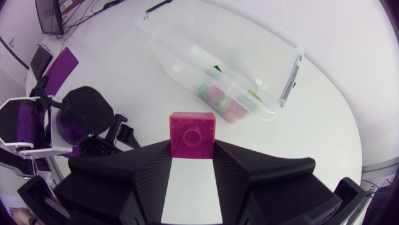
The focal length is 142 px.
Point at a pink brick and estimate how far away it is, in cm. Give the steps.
Location: (192, 130)
Endpoints: (170, 135), (214, 135)
Span in the image = 214 - 170 = 44 px
True span ≈ 3.1 cm
Distance from the camera = focal length * true span / span in the image = 142 * 3.1 / 44 = 10.0 cm
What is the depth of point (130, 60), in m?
0.40
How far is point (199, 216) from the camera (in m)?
0.25
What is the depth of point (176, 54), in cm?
18.9
